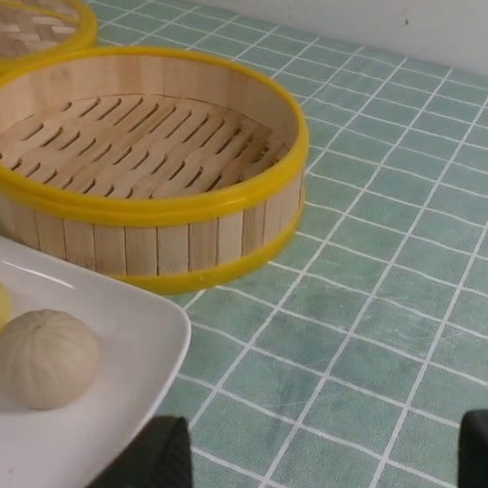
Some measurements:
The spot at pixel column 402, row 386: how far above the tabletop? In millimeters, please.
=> 0 mm
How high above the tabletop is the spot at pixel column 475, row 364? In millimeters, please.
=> 0 mm
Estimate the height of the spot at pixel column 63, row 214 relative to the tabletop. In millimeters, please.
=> 54 mm
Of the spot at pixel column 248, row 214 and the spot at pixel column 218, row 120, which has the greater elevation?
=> The spot at pixel column 248, row 214
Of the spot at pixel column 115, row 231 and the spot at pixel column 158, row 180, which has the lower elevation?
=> The spot at pixel column 158, row 180
